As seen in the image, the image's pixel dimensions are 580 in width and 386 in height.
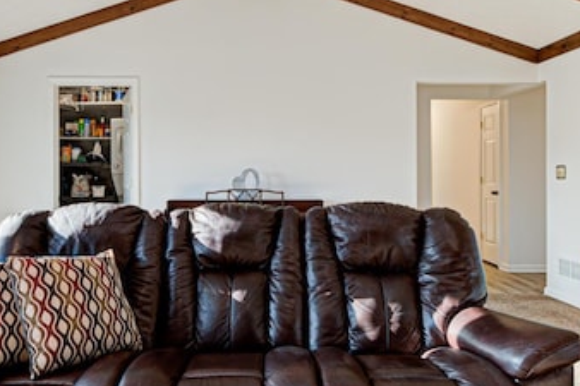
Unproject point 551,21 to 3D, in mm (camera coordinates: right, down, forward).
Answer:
(2284, -1510, 4862)

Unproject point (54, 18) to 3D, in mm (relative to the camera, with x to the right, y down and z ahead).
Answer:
(-2280, -1691, 5134)

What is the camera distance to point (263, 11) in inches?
221

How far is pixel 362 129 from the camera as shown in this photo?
18.7ft

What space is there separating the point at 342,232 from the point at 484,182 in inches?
221

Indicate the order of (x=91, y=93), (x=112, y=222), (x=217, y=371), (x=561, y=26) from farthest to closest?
1. (x=91, y=93)
2. (x=561, y=26)
3. (x=112, y=222)
4. (x=217, y=371)

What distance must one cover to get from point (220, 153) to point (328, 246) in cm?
331

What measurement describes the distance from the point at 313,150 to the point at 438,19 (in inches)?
71.8

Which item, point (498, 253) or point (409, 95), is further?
point (498, 253)

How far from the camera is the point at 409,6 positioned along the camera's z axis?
5.48 meters

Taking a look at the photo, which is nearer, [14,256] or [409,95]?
[14,256]

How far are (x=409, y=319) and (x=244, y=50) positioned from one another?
394 centimetres

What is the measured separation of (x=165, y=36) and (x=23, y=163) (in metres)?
1.94

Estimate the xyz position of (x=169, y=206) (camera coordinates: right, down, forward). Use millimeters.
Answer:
(-1215, 132, 5436)

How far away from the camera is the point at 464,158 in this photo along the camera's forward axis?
8.04 metres

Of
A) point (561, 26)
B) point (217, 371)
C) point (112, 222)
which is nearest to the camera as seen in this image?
point (217, 371)

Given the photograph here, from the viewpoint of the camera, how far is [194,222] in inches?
98.8

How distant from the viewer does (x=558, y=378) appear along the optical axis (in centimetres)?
182

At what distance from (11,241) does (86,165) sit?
3.89m

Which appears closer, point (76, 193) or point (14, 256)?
point (14, 256)

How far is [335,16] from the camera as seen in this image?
5640 millimetres

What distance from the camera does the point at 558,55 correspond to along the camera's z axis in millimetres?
5364

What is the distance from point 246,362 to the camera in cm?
200
